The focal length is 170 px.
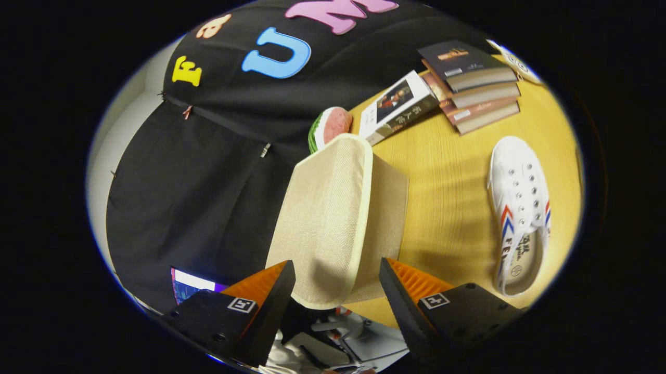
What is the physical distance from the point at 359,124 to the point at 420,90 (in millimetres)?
351

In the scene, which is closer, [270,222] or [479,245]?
[479,245]

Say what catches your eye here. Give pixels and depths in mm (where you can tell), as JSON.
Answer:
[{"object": "white canvas shoe", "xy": [520, 208]}, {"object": "watermelon-slice toy", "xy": [330, 127], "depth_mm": 552}, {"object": "wooden table", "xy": [447, 208], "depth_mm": 243}, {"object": "lit screen", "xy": [192, 285]}, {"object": "single book", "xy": [398, 106], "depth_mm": 343}]

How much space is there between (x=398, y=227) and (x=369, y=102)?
63.3 centimetres

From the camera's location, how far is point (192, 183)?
0.779 metres

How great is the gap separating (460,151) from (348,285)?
0.309 metres

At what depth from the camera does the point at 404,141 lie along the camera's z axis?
0.383 m

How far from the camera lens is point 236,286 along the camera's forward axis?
86mm

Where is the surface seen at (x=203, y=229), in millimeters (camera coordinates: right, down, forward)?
(-820, 249, 777)

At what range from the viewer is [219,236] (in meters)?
0.832

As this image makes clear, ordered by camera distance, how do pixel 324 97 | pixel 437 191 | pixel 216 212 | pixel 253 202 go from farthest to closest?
1. pixel 253 202
2. pixel 216 212
3. pixel 324 97
4. pixel 437 191

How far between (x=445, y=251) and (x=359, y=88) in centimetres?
78.6

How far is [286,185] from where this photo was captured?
1.153 metres

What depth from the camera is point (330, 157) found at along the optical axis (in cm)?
23.5

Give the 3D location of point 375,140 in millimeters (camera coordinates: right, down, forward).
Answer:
(102, -168, 442)

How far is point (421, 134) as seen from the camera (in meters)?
0.342

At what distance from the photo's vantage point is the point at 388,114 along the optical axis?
1.213ft

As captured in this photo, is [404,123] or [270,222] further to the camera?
[270,222]
